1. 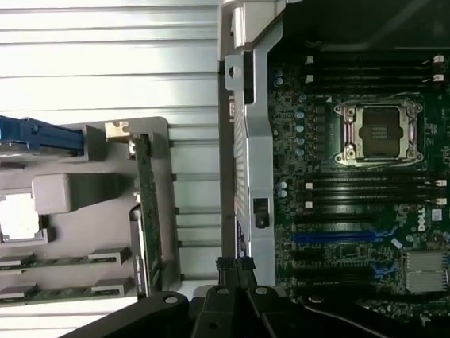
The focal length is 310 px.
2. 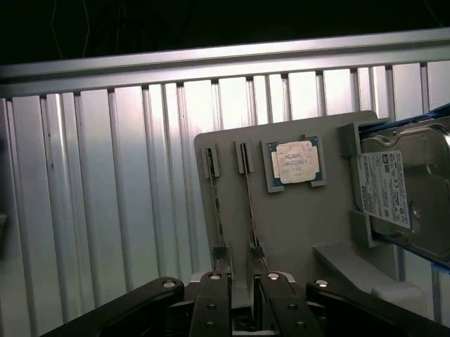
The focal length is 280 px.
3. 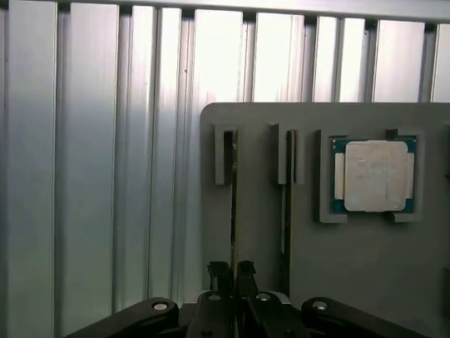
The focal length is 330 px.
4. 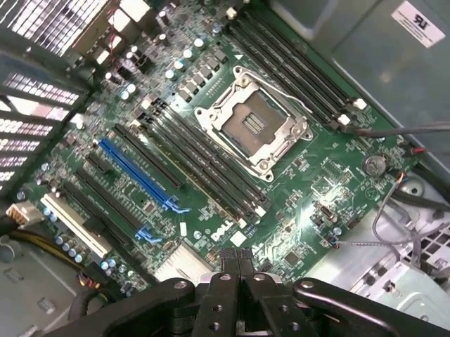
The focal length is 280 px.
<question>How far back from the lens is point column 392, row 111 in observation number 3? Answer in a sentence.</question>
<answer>The depth of point column 392, row 111 in observation number 3 is 21.3 cm.</answer>
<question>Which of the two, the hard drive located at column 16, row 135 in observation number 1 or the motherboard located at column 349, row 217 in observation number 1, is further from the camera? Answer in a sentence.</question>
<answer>Depth comparison of the hard drive located at column 16, row 135 in observation number 1 and the motherboard located at column 349, row 217 in observation number 1: the farther is the motherboard.</answer>
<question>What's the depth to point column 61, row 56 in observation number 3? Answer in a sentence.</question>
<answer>The distance between the lens and point column 61, row 56 in observation number 3 is 20.9 cm.</answer>
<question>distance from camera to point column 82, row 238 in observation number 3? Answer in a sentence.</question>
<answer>As far as I can tell, point column 82, row 238 in observation number 3 is 21.5 cm from the camera.</answer>
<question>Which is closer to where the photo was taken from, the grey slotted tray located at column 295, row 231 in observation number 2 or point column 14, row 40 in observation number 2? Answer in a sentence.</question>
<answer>Between point column 14, row 40 in observation number 2 and the grey slotted tray located at column 295, row 231 in observation number 2, the nearer to the camera turns out to be the grey slotted tray located at column 295, row 231 in observation number 2.</answer>
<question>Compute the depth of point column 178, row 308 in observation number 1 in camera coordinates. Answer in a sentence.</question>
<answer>Point column 178, row 308 in observation number 1 appears at a camera distance of 9.6 cm.</answer>
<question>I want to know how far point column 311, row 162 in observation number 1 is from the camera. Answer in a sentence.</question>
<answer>Measured from the camera, point column 311, row 162 in observation number 1 is 35.7 cm away.</answer>
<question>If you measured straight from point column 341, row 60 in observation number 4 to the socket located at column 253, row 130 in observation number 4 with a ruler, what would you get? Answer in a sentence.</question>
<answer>Between point column 341, row 60 in observation number 4 and the socket located at column 253, row 130 in observation number 4, the distance is 10.2 cm.</answer>
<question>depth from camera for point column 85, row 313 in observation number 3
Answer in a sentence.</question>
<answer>Looking through the camera, point column 85, row 313 in observation number 3 is about 21.7 cm away.</answer>
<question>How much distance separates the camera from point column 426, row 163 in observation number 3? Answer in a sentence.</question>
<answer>Along the camera's viewing axis, point column 426, row 163 in observation number 3 is 21.4 cm out.</answer>
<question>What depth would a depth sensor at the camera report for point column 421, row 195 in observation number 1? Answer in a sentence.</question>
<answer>The camera sees point column 421, row 195 in observation number 1 at a depth of 35.7 cm.</answer>
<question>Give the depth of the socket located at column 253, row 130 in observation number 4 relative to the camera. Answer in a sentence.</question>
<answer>The socket located at column 253, row 130 in observation number 4 is at a depth of 27.4 cm.</answer>
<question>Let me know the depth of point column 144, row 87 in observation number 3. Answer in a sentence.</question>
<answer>Point column 144, row 87 in observation number 3 lies at roughly 21.2 cm from the camera.</answer>
